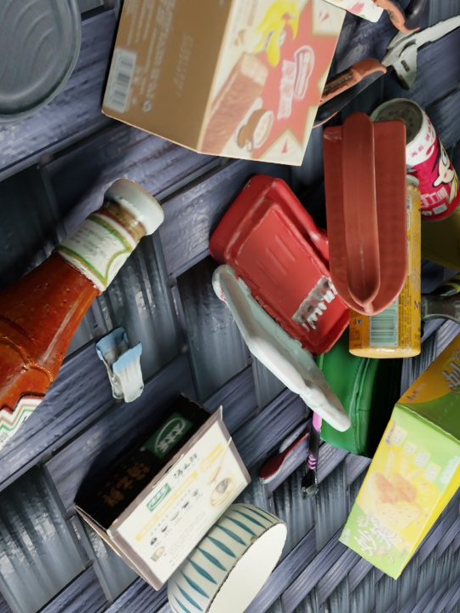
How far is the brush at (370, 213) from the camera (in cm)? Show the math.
Edges: (364, 114), (368, 316)
Real size across the line of sight: about 15.0 cm
Size in the image = sqrt((368 - 364)^2 + (316 - 114)^2) = 202 px
Focal length: about 780 px
Depth = focal length * real size / size in the image = 780 * 15.0 / 202 = 57.9 cm
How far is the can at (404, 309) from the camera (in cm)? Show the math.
Edges: (408, 175), (407, 357)
Real size across the line of sight: about 14.9 cm
Size in the image = sqrt((408 - 407)^2 + (357 - 175)^2) = 182 px
Depth = focal length * real size / size in the image = 780 * 14.9 / 182 = 63.9 cm
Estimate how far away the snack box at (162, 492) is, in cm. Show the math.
Edges: (222, 409), (97, 533)
Real size across the line of sight: about 13.0 cm
Size in the image = sqrt((222 - 97)^2 + (533 - 409)^2) = 176 px
Depth = focal length * real size / size in the image = 780 * 13.0 / 176 = 57.6 cm
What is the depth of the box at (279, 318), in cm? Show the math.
Edges: (224, 213), (351, 425)
Real size across the line of sight: about 19.1 cm
Size in the image = sqrt((351 - 224)^2 + (425 - 213)^2) = 247 px
Depth = focal length * real size / size in the image = 780 * 19.1 / 247 = 60.3 cm
